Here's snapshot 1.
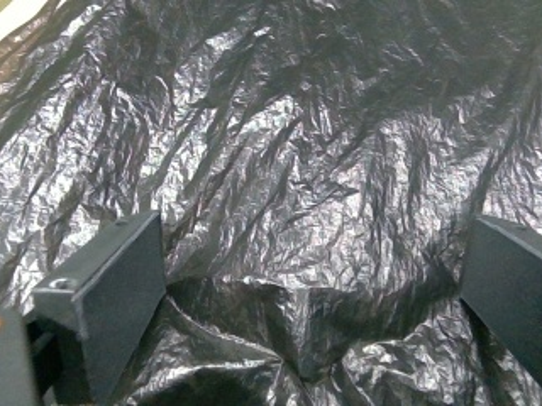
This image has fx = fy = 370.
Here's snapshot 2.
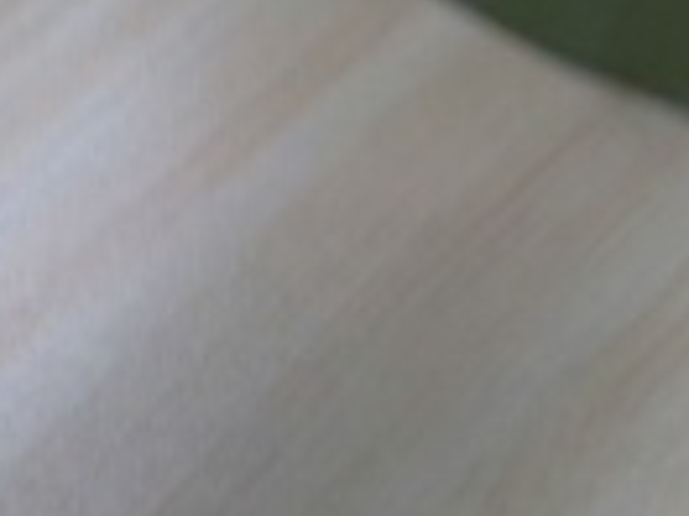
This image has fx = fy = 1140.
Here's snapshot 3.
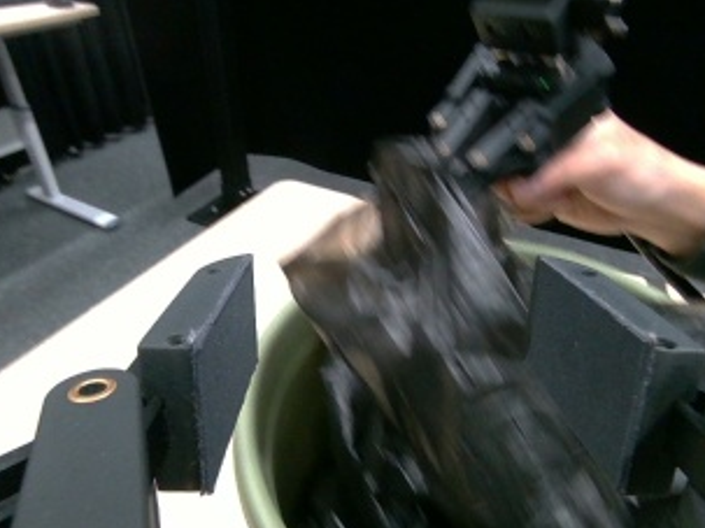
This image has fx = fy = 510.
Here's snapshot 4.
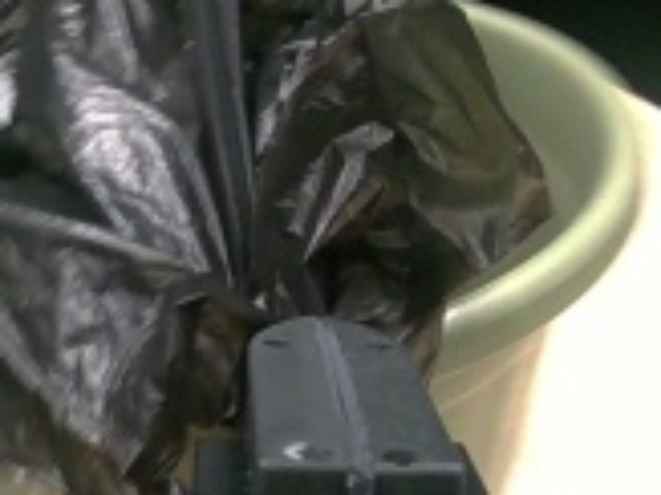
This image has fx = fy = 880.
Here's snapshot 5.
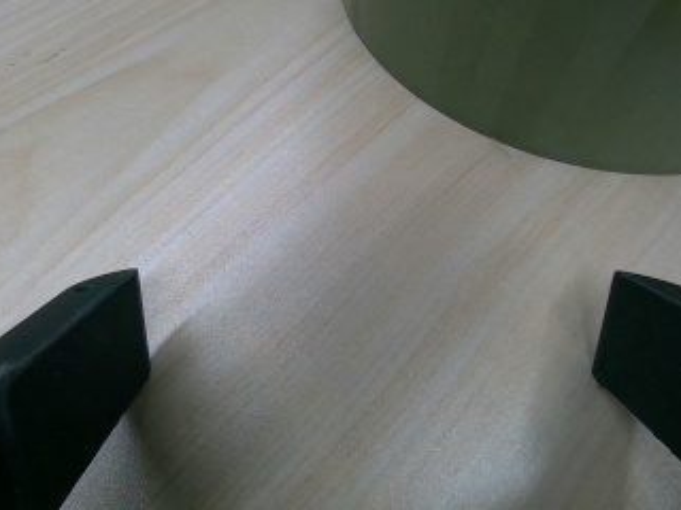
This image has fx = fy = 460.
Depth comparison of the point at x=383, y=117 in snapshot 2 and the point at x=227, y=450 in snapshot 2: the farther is the point at x=383, y=117 in snapshot 2.
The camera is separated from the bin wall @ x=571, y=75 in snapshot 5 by 3.9 inches.
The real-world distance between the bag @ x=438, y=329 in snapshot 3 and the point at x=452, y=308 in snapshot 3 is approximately 0.4 inches.
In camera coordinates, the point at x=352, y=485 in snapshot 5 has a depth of 3.4 inches.
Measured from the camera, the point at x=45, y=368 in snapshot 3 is 18.2 inches away.
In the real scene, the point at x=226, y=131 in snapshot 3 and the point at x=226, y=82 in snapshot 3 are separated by 6.6 inches, point to point.
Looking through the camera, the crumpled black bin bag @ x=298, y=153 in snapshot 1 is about 5.3 inches away.
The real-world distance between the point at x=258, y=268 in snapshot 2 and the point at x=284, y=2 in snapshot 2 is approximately 1.5 inches.
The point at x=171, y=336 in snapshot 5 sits 3.9 inches from the camera.
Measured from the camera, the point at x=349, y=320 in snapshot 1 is 3.7 inches away.
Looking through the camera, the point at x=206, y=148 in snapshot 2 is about 5.0 inches away.
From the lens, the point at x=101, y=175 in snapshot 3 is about 85.8 inches away.
